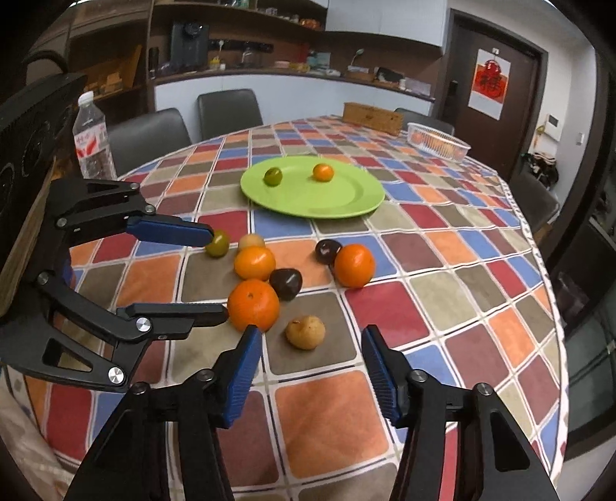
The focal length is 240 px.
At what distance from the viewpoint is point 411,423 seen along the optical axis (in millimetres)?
64

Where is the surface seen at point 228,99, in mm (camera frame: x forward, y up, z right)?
(945, 853, -429)

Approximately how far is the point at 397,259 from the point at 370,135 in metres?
0.68

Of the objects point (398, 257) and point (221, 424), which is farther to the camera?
point (398, 257)

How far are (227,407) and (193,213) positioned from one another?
289mm

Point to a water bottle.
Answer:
[92, 138]

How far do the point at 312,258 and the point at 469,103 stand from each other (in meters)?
2.42

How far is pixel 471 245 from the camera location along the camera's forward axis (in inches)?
11.99

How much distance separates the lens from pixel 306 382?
0.15 metres

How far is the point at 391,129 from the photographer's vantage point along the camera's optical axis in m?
0.83

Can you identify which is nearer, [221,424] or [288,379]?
[221,424]

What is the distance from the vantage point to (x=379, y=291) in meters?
0.22

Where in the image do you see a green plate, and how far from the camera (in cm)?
(346,196), 34.5 cm

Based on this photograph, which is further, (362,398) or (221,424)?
(362,398)

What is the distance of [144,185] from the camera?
0.36 metres

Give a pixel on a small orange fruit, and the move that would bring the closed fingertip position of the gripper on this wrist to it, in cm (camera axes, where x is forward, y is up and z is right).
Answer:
[322, 172], offset (23.5, 18.8, 1.6)

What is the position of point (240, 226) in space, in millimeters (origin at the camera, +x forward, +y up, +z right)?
(277, 47, -86)

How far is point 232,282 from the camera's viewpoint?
0.704 ft

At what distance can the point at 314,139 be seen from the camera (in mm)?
607

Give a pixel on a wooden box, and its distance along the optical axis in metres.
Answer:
(371, 118), 0.837 metres

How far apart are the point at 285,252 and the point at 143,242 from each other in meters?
0.18

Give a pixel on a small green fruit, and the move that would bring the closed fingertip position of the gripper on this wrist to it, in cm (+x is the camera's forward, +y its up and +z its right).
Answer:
(273, 176), offset (20.7, 17.0, -5.9)
